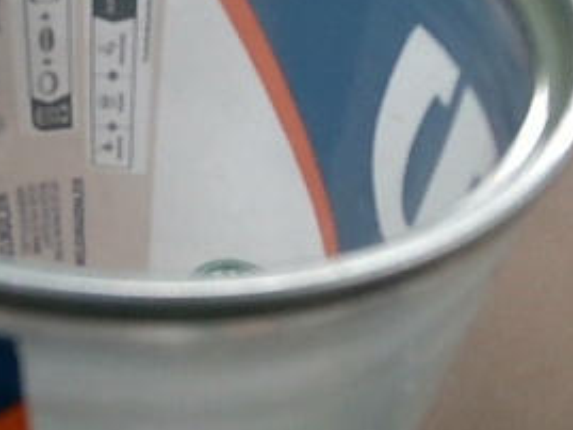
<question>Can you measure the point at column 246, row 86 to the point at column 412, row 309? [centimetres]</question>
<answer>roughly 7.9 centimetres</answer>
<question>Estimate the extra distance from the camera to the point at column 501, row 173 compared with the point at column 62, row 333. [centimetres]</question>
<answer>Just about 2.5 centimetres.</answer>
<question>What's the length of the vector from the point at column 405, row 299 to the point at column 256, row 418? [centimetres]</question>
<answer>Around 1.7 centimetres.</answer>
